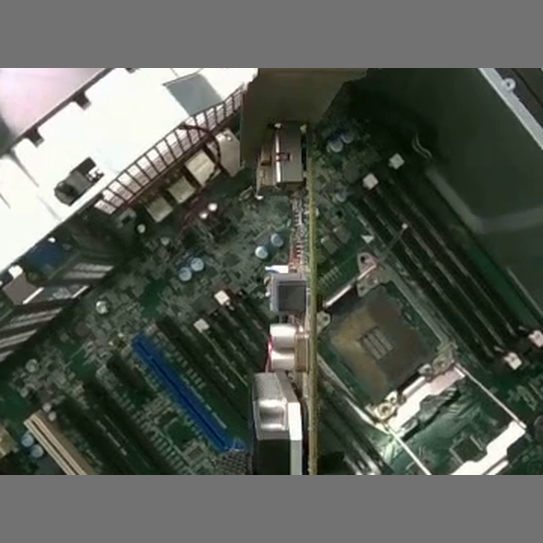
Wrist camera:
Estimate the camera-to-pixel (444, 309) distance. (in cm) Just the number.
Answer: 38.4
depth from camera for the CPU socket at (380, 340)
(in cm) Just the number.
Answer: 38.2
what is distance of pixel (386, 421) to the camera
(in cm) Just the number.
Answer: 37.6
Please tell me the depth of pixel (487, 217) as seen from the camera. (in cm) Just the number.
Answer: 36.3
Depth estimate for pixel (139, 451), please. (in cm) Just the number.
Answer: 37.1
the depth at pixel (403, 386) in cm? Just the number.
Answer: 38.0
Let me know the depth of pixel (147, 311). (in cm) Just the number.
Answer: 37.6
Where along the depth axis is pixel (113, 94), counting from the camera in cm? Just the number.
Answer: 39.5
